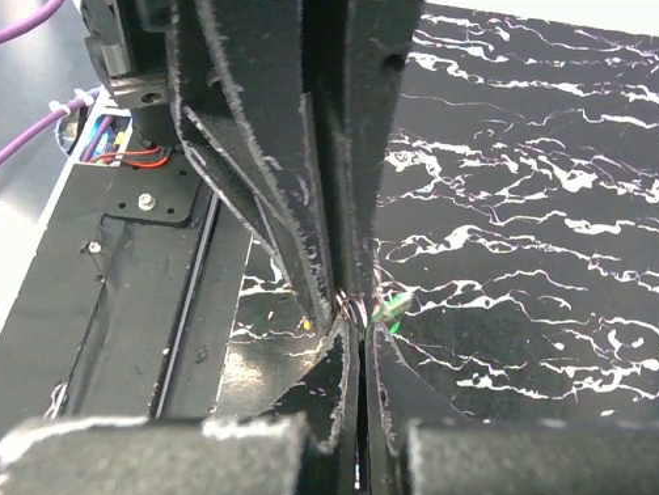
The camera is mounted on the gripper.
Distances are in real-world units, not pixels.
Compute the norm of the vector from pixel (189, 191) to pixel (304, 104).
13.5 in

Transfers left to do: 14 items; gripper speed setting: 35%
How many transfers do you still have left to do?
14 items

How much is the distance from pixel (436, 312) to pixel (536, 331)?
3.2 in

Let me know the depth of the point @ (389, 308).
15.9 in

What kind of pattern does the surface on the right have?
It has jagged white veins running across black, like marble.

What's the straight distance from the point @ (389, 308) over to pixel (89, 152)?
11.8 in

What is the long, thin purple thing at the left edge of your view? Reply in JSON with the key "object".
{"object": "cable"}

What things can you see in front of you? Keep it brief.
Black gripper fingers, a robot arm, cables, a dark surface and a small shiny item with a green part

